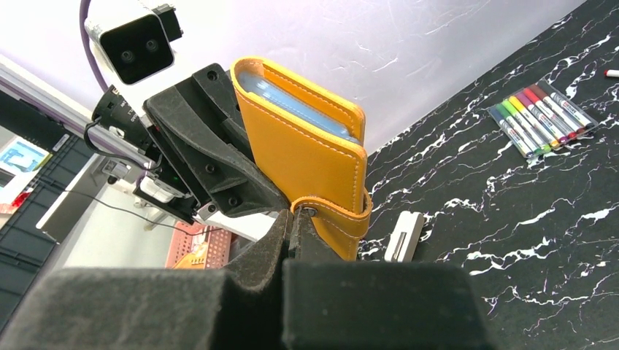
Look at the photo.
Depth-wise, the point at column 30, row 283 or the point at column 532, row 81: which comes first?
Answer:
The point at column 532, row 81
Give me the depth of the point at column 168, row 30. Measure in centimetres. A rough figure will do.
Answer:
About 22 centimetres
How far away does the point at column 223, row 211 sit from the point where this was shot in centimetres? A rough figure will do.
Answer:
About 23 centimetres
Range to the point at column 209, row 30 in centimetres? A rough figure will do.
Answer:
About 60 centimetres
